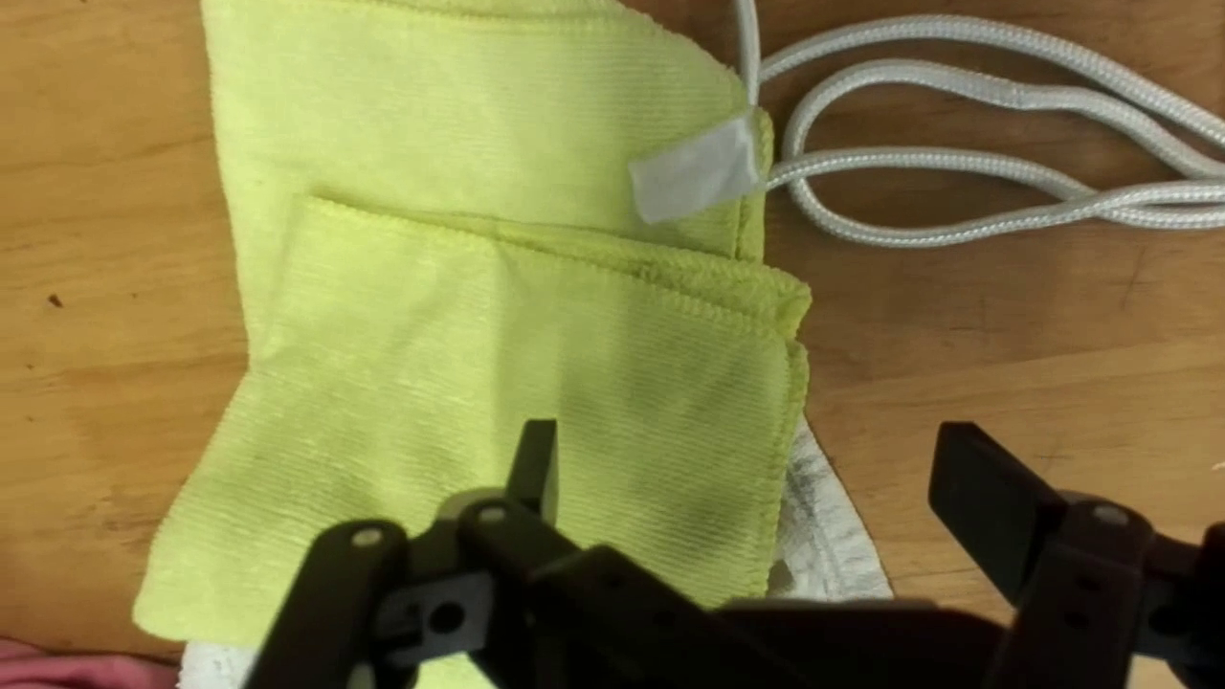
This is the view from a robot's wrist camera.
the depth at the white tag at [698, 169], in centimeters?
Roughly 18.4 centimeters from the viewpoint.
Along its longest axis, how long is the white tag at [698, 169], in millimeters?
It's 33 millimeters long.
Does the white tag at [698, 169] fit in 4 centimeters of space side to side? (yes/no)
Yes
